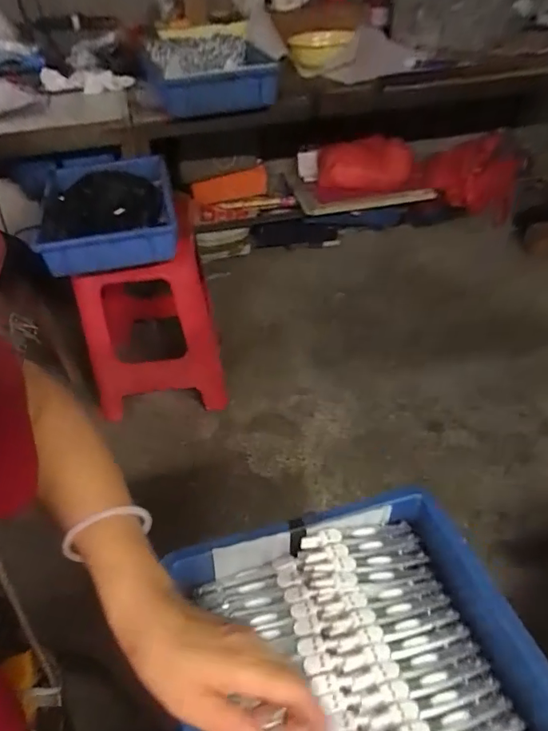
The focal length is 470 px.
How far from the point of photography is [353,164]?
1910mm

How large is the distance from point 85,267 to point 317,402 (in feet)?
2.323

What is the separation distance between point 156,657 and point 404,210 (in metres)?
2.024

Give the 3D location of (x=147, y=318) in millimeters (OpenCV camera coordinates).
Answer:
(-464, -153, 1704)

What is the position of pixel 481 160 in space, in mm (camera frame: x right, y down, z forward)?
(805, -773, 2050)

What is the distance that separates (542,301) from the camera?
1781 mm

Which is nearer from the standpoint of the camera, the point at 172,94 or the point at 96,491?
the point at 96,491

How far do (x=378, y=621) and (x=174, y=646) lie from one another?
218mm

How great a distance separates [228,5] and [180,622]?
1.821 m

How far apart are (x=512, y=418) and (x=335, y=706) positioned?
48.23 inches

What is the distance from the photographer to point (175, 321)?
1.672 metres

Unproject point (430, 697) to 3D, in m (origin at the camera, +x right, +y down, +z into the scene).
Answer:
(0.130, 0.278, 0.357)

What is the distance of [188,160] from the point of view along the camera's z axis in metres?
1.676

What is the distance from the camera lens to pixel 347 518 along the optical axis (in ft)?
1.534

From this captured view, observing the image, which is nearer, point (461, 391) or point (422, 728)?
point (422, 728)

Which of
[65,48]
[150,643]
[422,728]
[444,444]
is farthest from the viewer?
[65,48]

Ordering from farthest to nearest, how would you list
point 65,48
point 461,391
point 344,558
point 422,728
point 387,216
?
point 387,216 → point 65,48 → point 461,391 → point 344,558 → point 422,728

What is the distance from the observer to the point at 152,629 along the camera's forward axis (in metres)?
0.267

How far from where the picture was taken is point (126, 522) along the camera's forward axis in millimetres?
326

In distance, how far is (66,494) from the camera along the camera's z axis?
0.321 metres

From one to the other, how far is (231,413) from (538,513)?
819mm

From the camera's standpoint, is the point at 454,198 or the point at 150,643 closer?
the point at 150,643

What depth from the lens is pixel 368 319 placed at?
1.721 metres
